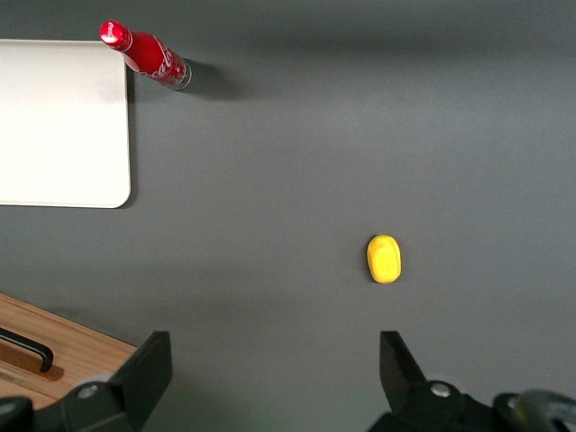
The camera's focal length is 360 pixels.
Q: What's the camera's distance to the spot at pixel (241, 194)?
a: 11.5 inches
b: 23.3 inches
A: b
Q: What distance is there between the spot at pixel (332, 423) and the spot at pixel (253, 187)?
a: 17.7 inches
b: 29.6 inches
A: a
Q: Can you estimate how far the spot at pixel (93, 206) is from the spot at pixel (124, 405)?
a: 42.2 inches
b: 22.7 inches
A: b
